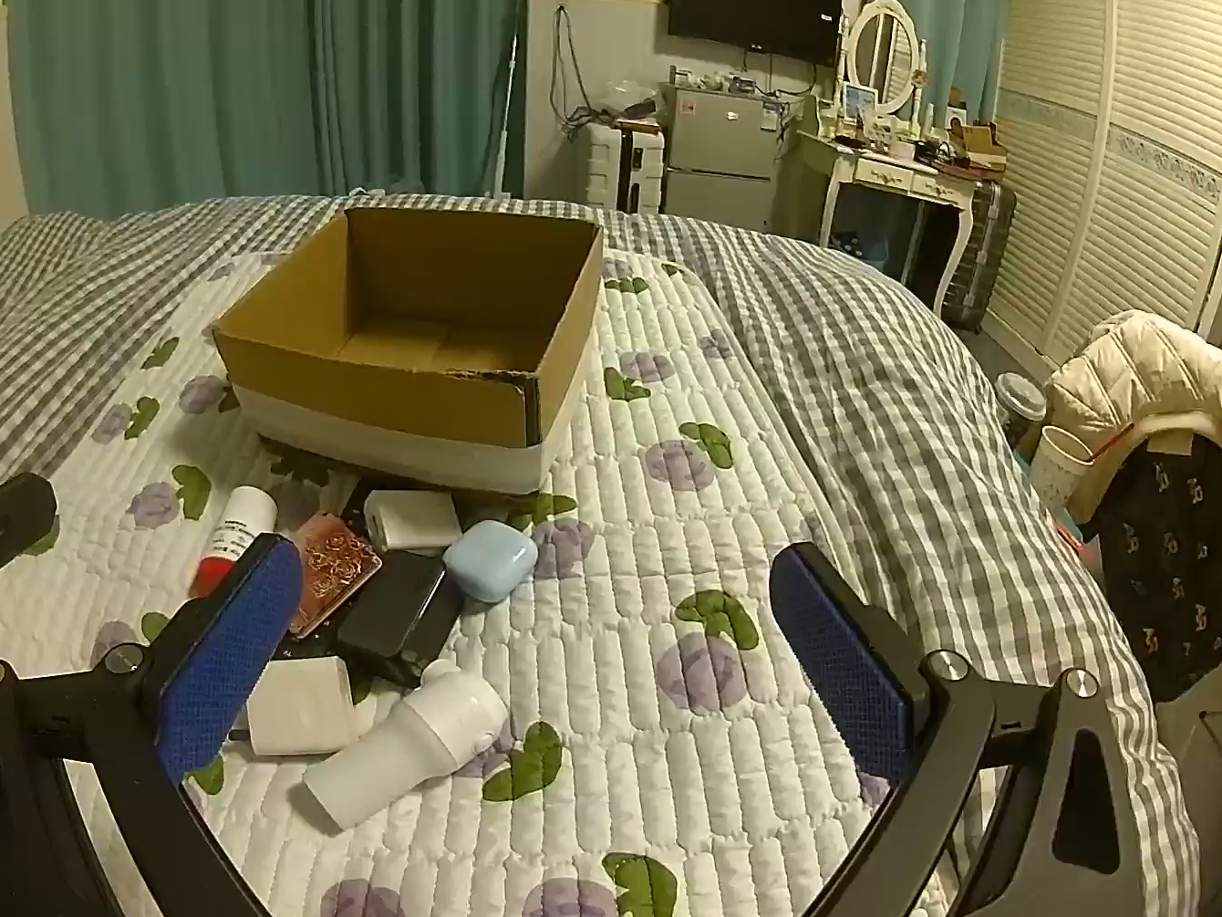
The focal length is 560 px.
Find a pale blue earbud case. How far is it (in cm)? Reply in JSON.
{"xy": [490, 559], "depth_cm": 30.6}
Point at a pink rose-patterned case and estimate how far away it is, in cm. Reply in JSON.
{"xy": [335, 568], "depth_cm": 28.6}
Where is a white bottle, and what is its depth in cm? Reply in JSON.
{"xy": [412, 746], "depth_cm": 20.4}
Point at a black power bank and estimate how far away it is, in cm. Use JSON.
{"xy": [394, 614], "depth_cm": 26.4}
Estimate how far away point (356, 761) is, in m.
0.198
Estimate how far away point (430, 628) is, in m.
0.270
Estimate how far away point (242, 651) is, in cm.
7.6
